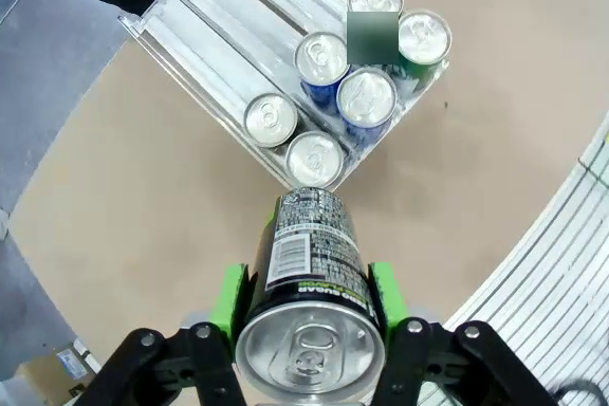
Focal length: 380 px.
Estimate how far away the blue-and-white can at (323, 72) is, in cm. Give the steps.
Actual size ≈ 4.2 cm
Edges: (299, 72), (347, 72)
Size in the image = 347 - 299 = 48 px
Distance from the camera = focal length * actual size / size in the image = 380 * 4.2 / 48 = 33.2 cm
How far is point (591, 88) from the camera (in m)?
0.425
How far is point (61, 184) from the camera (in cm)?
51.2
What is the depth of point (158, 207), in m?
0.488
